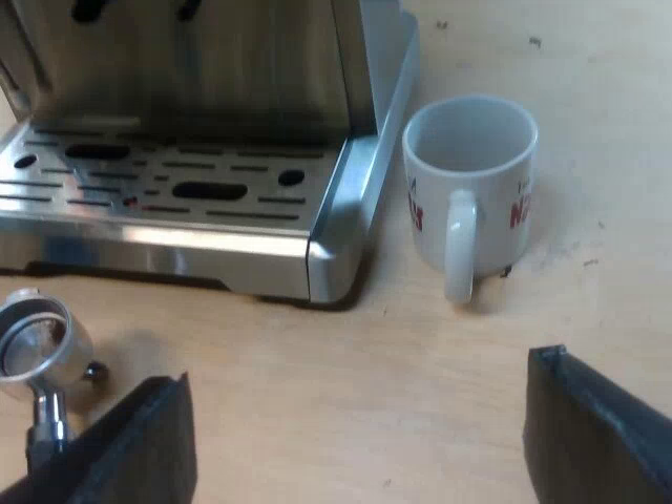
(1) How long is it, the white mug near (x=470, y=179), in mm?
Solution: 120 mm
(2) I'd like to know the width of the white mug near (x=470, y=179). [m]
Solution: 0.08 m
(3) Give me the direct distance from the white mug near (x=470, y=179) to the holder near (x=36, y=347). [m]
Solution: 0.28 m
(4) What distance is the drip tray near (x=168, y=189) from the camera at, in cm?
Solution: 46 cm
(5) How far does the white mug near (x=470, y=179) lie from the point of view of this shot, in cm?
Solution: 37 cm
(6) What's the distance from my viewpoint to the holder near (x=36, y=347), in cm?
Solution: 39 cm
